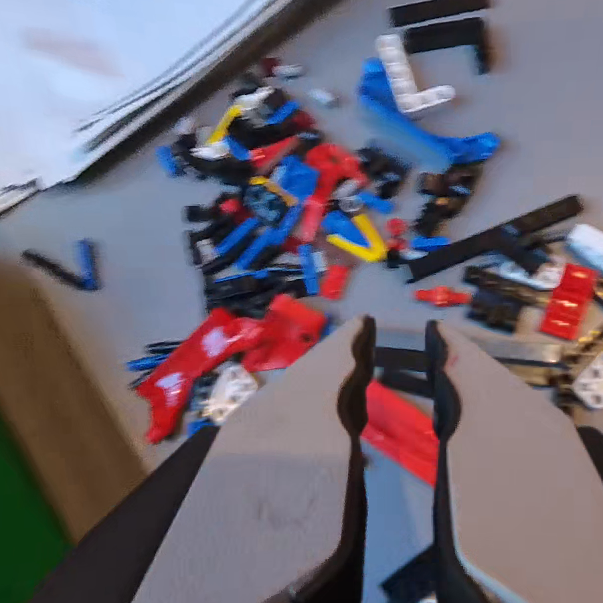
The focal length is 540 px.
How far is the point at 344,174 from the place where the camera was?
25.8cm

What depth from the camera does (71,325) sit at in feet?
0.92

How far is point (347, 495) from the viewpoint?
3.09 inches

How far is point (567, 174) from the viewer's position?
239 mm
